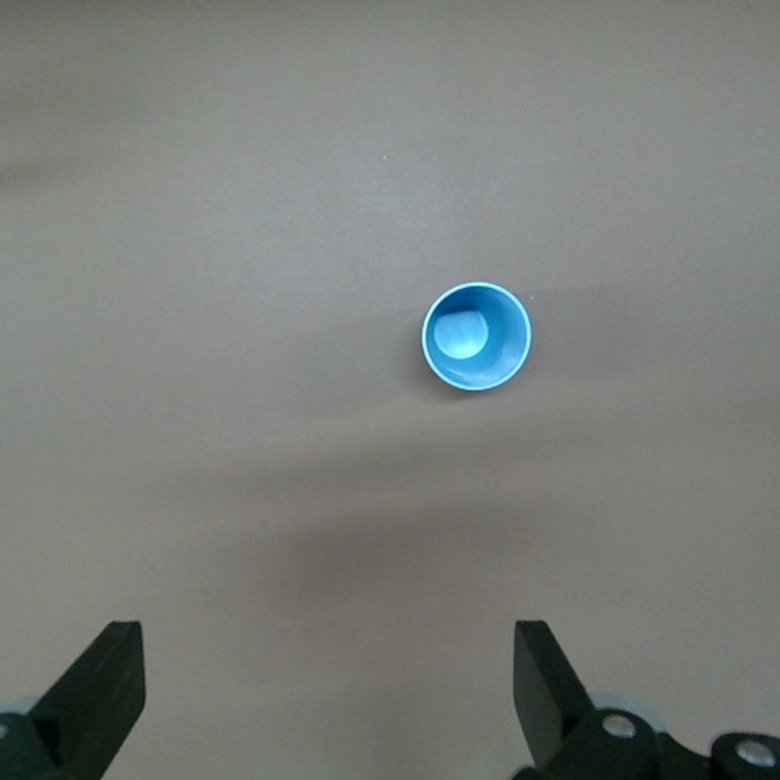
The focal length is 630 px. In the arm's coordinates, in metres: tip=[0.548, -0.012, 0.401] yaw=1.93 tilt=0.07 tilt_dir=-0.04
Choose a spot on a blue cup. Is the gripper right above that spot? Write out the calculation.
Blue cup: at (475, 325)
Going straight down, the gripper lands at: (372, 394)
Gap right in the image ~ 0.093 m
Gap up in the image ~ 0.061 m
Image right, in the arm's axes = (cos(yaw), sin(yaw)) = (cos(1.93), sin(1.93)) = (-0.352, 0.936)
Image up, in the arm's axes = (-sin(yaw), cos(yaw)) = (-0.936, -0.352)
Move = gap right * image right + gap up * image up = 0.093 * (-0.352, 0.936) + 0.061 * (-0.936, -0.352) = (-0.090, 0.066) m
Goal = tip + move = (0.548, -0.012) + (-0.090, 0.066) = (0.458, 0.054) m
Distance to move = sqrt((-0.090)**2 + 0.066**2) = 0.112 m
Lined up (within 0.02 m)? 0.112 >= 0.02, so no
